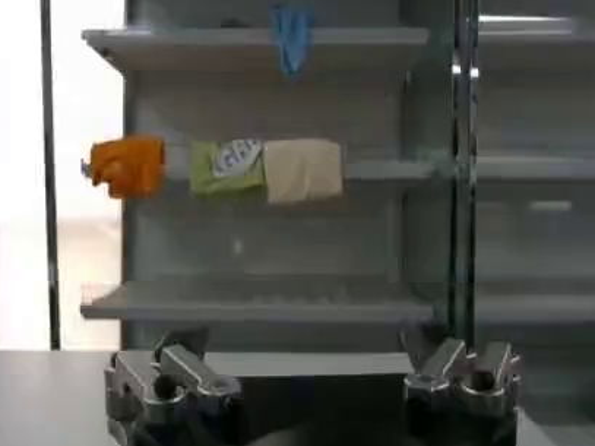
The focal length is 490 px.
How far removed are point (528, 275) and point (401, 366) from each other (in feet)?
3.735

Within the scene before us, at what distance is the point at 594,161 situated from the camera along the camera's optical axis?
120.6 centimetres

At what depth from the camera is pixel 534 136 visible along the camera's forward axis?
61.80 inches

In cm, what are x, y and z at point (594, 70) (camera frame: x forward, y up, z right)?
(149.7, 47.1, 92.0)

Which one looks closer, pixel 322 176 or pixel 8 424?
pixel 8 424

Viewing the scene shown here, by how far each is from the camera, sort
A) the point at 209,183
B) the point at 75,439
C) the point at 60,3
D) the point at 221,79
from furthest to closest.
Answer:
the point at 60,3
the point at 221,79
the point at 209,183
the point at 75,439

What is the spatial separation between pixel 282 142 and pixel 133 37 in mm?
470

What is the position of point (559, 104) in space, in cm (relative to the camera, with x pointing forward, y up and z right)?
(156.0, 38.1, 84.5)

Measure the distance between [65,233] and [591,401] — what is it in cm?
186.7

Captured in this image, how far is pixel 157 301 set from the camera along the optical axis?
4.146 ft

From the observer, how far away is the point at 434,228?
4.150 ft

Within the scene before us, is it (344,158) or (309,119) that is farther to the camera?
(309,119)

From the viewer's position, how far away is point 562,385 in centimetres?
151.8

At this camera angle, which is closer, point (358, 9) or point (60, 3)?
point (358, 9)

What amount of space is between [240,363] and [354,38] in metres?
0.906

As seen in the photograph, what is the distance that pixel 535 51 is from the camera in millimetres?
1280

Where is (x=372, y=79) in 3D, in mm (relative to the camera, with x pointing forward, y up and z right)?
(1542, 453, 237)

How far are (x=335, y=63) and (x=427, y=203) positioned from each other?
1.550ft

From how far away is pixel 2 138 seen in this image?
1.846 meters

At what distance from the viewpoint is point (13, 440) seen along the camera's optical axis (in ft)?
1.437

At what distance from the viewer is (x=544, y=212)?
1.569 metres

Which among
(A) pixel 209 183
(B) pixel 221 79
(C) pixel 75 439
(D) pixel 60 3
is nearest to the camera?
(C) pixel 75 439

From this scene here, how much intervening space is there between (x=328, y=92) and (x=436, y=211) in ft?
1.878
